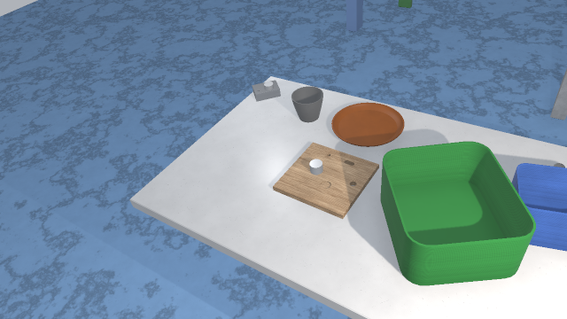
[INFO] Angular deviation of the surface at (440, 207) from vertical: 90°
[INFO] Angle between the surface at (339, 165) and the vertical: 89°
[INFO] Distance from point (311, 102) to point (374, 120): 0.177 meters
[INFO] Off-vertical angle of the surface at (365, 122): 90°
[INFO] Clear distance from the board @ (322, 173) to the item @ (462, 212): 0.040 meters
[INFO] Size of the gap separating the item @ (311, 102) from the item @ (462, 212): 0.291 meters
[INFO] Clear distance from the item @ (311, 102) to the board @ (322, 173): 0.093 meters
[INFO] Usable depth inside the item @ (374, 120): 0.012 meters
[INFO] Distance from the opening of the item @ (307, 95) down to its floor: 0.062 meters
